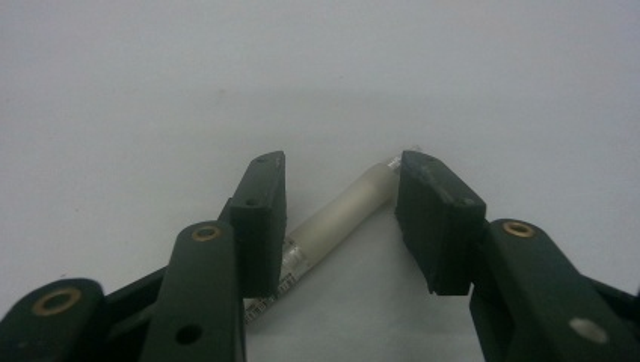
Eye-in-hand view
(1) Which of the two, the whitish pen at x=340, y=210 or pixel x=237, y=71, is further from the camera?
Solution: pixel x=237, y=71
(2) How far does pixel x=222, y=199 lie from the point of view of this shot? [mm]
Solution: roughly 110 mm
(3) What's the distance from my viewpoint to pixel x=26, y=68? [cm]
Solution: roughly 14.1 cm
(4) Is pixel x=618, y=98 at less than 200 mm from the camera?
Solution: yes
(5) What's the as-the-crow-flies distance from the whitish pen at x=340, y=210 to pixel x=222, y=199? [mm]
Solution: roughly 40 mm
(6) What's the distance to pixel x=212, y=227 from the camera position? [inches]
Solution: roughly 2.8 in
